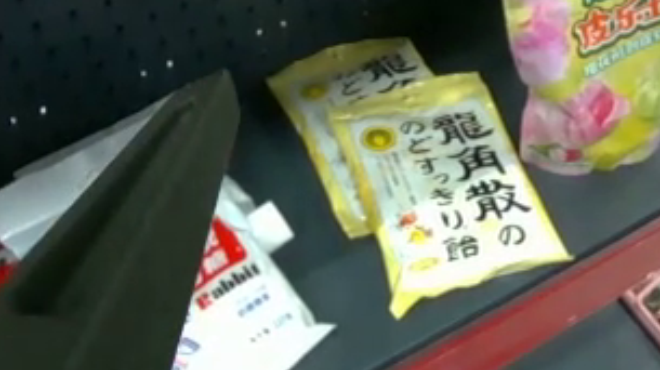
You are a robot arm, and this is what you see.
(1) Give me the depth of the spot at pixel (622,260).
Solution: ~521 millimeters.
(2) Looking at this photo, what's the depth of the spot at pixel (262,109)?
Solution: ~637 millimeters.
(3) I'd like to know how much farther the spot at pixel (146,9) is than the spot at pixel (37,351) from where the camera is.
Solution: ~478 millimeters.
(4) Give me the depth of the spot at pixel (297,37).
Solution: ~629 millimeters.
(5) Is the separation between the spot at pixel (18,74) and the camera under 1000 millimeters?
Solution: Yes.
(6) what is distance of the spot at pixel (414,11) to the camera
Solution: ~652 millimeters.
(7) Measure the straight-line distance from the spot at pixel (18,74) to the spot at pixel (297,37).
Solution: ~212 millimeters.
